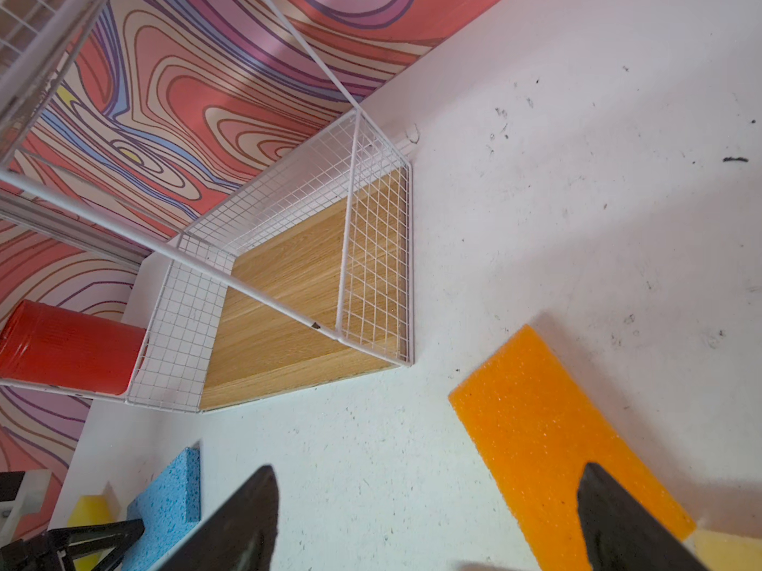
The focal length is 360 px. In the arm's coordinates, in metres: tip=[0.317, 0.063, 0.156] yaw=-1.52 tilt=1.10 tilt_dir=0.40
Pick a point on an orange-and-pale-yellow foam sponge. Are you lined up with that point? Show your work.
Orange-and-pale-yellow foam sponge: at (538, 430)
Where the gripper would land if lowered straight down: (555, 491)
Offset right in the image ≈ -0.004 m
Offset up in the image ≈ 0.028 m
Image right, in the arm's axes = (cos(yaw), sin(yaw)) = (cos(-1.52), sin(-1.52)) = (0.051, -0.999)
Image up, in the arm's axes = (-sin(yaw), cos(yaw)) = (0.999, 0.051)
Move = offset right × image right + offset up × image up = -0.004 × (0.051, -0.999) + 0.028 × (0.999, 0.051) = (0.028, 0.005) m
New position = tip + move = (0.317, 0.063) + (0.028, 0.005) = (0.345, 0.068) m
Distance to move = √(0.028² + 0.005²) = 0.028 m
Lined up (within 0.02 m)? 0.028 ≥ 0.02, so no
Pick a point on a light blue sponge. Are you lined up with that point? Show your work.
Light blue sponge: at (167, 504)
Where the gripper would land if lowered straight down: (555, 491)
Offset right in the image ≈ -0.409 m
Offset up in the image ≈ -0.004 m
Image right, in the arm's axes = (cos(yaw), sin(yaw)) = (cos(-1.52), sin(-1.52)) = (0.051, -0.999)
Image up, in the arm's axes = (-sin(yaw), cos(yaw)) = (0.999, 0.051)
Move = offset right × image right + offset up × image up = -0.409 × (0.051, -0.999) + (-0.004) × (0.999, 0.051) = (-0.025, 0.408) m
New position = tip + move = (0.317, 0.063) + (-0.025, 0.408) = (0.292, 0.471) m
Distance to move = √((-0.025)² + 0.408²) = 0.409 m
Lined up (within 0.02 m)? 0.409 ≥ 0.02, so no
